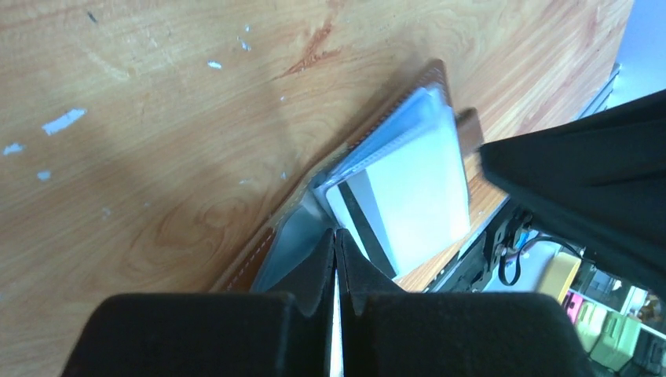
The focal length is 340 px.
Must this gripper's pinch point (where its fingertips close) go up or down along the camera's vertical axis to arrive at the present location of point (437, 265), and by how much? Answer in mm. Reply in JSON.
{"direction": "down", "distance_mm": 40}

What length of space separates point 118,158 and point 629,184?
14.7 cm

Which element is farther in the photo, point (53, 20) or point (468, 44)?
point (468, 44)

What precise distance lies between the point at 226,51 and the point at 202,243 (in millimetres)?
60

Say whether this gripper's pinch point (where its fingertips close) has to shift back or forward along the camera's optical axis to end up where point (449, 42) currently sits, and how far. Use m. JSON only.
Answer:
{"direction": "forward", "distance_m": 0.020}

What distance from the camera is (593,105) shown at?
1.589ft

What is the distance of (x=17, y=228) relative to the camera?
7.6 cm

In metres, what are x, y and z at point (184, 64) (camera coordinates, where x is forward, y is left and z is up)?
(0.088, 0.041, 0.033)

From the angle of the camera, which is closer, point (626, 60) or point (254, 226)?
point (254, 226)

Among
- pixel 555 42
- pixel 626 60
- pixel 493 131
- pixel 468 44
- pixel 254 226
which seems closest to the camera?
pixel 254 226

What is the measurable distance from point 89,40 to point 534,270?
71.6 centimetres

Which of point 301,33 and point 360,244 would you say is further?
point 360,244

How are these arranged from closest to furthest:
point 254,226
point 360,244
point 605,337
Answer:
point 254,226
point 360,244
point 605,337

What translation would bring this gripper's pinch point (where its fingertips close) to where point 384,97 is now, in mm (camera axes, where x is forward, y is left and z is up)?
(1, -21, 60)

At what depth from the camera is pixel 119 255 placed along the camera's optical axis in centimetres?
9.4

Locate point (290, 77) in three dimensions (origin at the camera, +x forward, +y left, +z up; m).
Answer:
(0.113, 0.016, 0.038)

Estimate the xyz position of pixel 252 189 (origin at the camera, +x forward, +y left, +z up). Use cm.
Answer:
(11.8, 3.0, 0.1)

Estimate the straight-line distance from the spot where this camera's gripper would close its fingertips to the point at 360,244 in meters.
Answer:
0.01

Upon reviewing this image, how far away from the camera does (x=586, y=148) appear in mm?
113

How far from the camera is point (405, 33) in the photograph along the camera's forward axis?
5.68 inches

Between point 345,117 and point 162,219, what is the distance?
0.08 meters

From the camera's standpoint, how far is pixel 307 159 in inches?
5.16

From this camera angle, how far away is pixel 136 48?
8.0 centimetres

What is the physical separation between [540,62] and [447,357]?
0.31 metres

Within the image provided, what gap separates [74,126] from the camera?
77 mm

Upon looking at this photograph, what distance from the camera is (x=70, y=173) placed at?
79 mm
